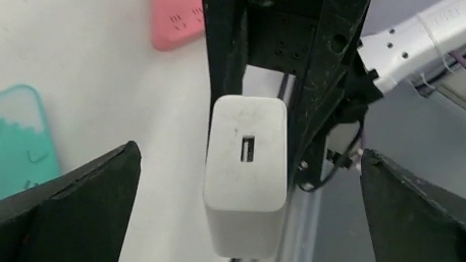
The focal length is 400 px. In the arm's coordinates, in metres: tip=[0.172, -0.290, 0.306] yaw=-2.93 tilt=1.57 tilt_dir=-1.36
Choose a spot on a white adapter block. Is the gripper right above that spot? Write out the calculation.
White adapter block: pixel (245, 177)
Going straight down, the gripper lands at: (239, 166)
Offset right in the picture ≈ 0.002 m
Offset up in the picture ≈ -0.005 m
Picture right, in the arm's axes = (cos(yaw), sin(yaw)) = (cos(-2.93), sin(-2.93)) = (-0.978, -0.210)
Picture up, in the arm's axes = (-sin(yaw), cos(yaw)) = (0.210, -0.978)
Move = offset right * picture right + offset up * picture up = 0.002 * (-0.978, -0.210) + (-0.005) * (0.210, -0.978) = (-0.003, 0.004) m
Target = tip + move = (0.172, -0.290) + (-0.003, 0.004) = (0.169, -0.286) m
Length of the move = sqrt((-0.003)^2 + 0.004^2) = 0.005 m
Lined up (within 0.02 m)? 0.005 < 0.02, so yes
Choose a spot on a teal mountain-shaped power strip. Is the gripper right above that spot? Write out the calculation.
Teal mountain-shaped power strip: pixel (14, 159)
Going straight down, the gripper lands at: (239, 166)
Offset right in the picture ≈ -0.110 m
Offset up in the picture ≈ 0.100 m
Picture right, in the arm's axes = (cos(yaw), sin(yaw)) = (cos(-2.93), sin(-2.93)) = (-0.978, -0.210)
Picture up, in the arm's axes = (-sin(yaw), cos(yaw)) = (0.210, -0.978)
Move = offset right * picture right + offset up * picture up = -0.110 * (-0.978, -0.210) + 0.100 * (0.210, -0.978) = (0.129, -0.075) m
Target = tip + move = (0.172, -0.290) + (0.129, -0.075) = (0.301, -0.365) m
Length of the move = sqrt(0.129^2 + (-0.075)^2) = 0.149 m
Lined up (within 0.02 m)? 0.149 >= 0.02, so no
